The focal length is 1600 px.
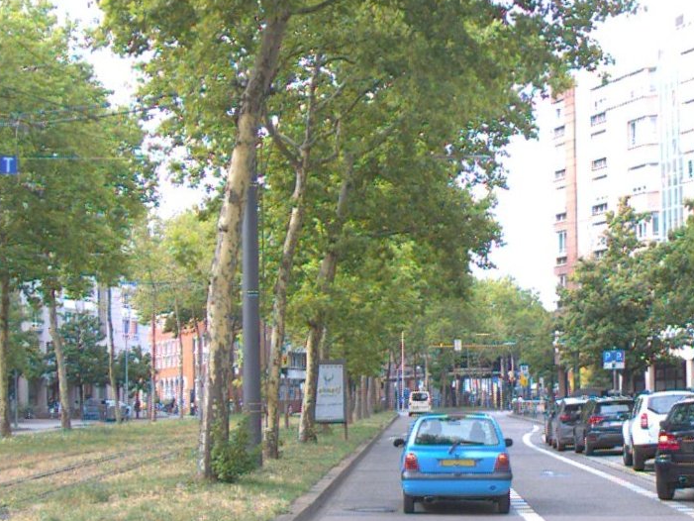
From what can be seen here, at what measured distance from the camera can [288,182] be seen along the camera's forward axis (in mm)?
43882

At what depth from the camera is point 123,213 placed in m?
73.4

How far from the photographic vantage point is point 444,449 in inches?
865

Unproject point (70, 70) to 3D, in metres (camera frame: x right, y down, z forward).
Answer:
(-9.92, -6.47, 58.92)

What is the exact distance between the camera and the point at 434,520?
68.8 feet

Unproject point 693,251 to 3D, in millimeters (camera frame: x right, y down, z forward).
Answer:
(7900, -210, 36123)

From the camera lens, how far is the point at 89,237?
6011 cm

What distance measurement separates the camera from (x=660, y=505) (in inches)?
915

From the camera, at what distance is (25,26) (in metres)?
50.6

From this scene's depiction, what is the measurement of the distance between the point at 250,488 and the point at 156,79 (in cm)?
1650

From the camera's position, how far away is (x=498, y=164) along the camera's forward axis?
4927cm

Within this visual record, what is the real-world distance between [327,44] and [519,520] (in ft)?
47.0

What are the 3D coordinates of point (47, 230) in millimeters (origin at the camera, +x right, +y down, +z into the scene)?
(-11198, -1021, 60797)

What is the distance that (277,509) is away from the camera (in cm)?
2020

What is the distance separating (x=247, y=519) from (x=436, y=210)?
40832 millimetres

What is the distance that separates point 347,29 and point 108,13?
7.71 meters
